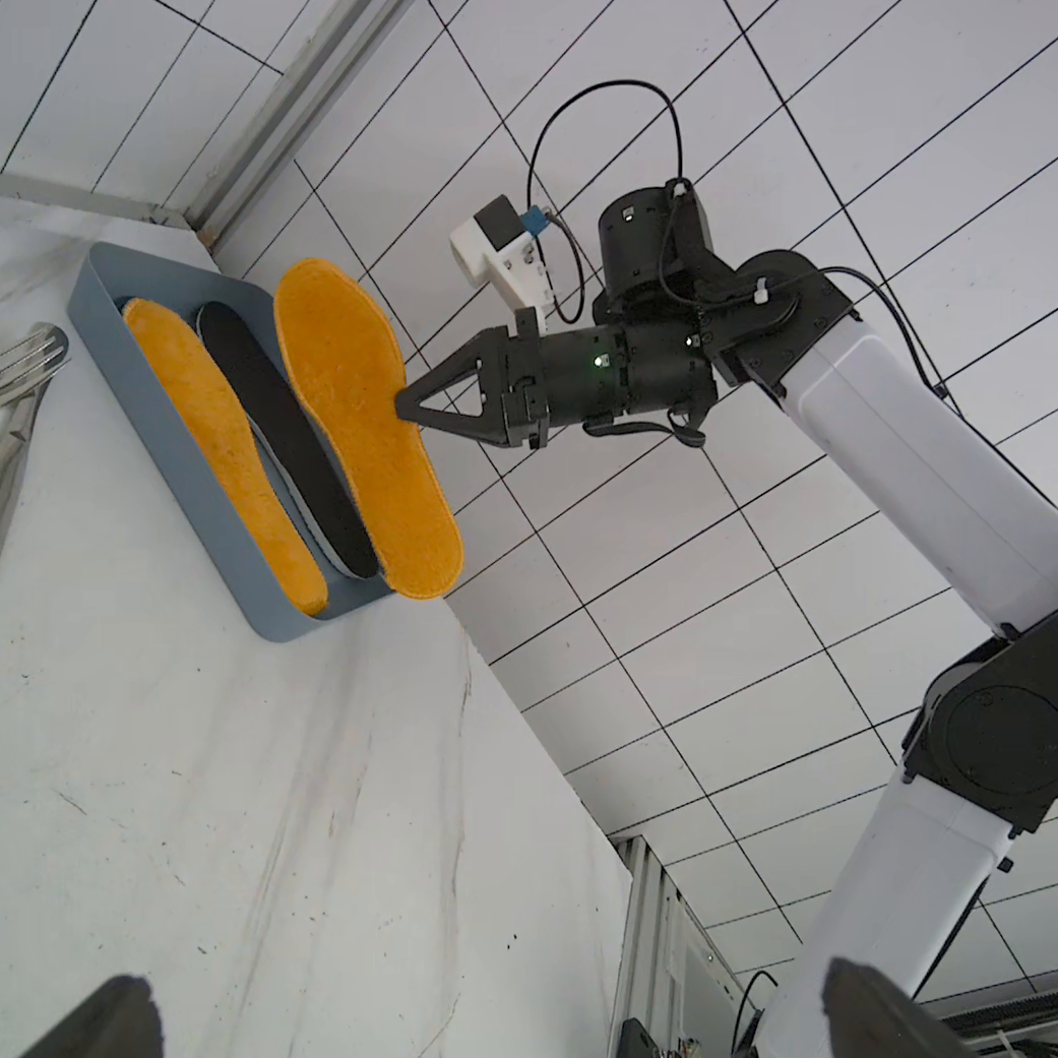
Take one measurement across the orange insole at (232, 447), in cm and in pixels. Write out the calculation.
True span ≈ 23.1 cm
Edge pixels: (146, 300), (325, 606)
Span in pixels = √((325 − 146)² + (606 − 300)²) = 355 px
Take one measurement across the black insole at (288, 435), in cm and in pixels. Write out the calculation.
True span ≈ 23.3 cm
Edge pixels: (208, 302), (374, 576)
Span in pixels = √((374 − 208)² + (576 − 302)²) = 320 px
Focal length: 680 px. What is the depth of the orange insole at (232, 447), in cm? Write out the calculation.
Depth = focal length × true span / span in pixels = 680 × 23.1 / 355 = 44.2 cm
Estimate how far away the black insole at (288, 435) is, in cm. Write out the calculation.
Depth = focal length × true span / span in pixels = 680 × 23.3 / 320 = 49.5 cm
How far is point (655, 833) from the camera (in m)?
0.715
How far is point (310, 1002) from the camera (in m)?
0.350
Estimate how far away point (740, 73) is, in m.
0.498
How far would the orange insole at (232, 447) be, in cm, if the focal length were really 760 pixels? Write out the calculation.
Depth = focal length × true span / span in pixels = 760 × 23.1 / 355 = 49.5 cm
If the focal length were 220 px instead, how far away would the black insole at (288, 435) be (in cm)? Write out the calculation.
Depth = focal length × true span / span in pixels = 220 × 23.3 / 320 = 16.0 cm
